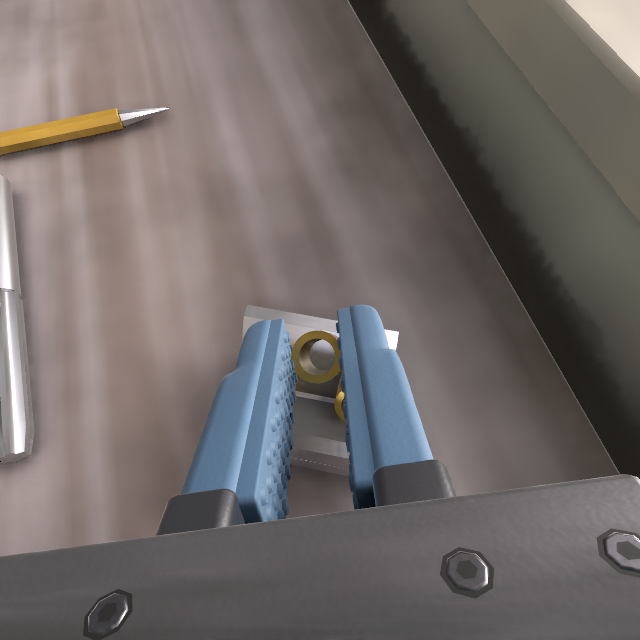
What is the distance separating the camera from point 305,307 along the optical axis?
8.71 inches

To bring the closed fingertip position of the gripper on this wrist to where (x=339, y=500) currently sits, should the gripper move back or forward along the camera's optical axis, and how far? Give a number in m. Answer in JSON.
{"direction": "forward", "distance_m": 0.060}

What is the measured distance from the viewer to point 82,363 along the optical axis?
0.682 feet

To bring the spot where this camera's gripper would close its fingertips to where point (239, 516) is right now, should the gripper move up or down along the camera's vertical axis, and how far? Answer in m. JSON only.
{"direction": "down", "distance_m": 0.023}

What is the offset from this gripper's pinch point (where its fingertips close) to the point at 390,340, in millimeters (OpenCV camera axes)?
(28, 2, 46)

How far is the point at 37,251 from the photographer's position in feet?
0.776

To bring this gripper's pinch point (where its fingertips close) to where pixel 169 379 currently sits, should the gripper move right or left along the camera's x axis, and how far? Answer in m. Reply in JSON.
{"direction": "left", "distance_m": 0.069}

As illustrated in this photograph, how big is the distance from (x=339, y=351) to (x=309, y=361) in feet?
0.071

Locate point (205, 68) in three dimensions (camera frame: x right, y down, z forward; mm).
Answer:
(-79, -174, 306)

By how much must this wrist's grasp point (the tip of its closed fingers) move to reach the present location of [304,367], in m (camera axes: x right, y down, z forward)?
(-0.003, 0.007, -0.001)

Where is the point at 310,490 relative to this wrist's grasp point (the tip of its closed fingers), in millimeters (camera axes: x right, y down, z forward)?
(-3, 65, 62)

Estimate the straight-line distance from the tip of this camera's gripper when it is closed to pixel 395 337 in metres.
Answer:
0.055

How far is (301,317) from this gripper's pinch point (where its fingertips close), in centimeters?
5.1

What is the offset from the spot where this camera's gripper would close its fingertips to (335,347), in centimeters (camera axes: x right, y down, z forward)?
(0.5, 0.1, -0.5)

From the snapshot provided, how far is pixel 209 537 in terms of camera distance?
4.9 cm

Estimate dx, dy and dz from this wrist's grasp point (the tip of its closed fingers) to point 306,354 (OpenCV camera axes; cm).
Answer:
(-0.3, 0.4, 1.1)

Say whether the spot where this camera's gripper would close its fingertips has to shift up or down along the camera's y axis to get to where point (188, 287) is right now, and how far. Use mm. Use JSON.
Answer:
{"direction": "up", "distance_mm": 23}

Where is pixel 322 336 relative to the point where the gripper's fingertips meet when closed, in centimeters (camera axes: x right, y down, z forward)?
(0.2, -0.1, -0.4)
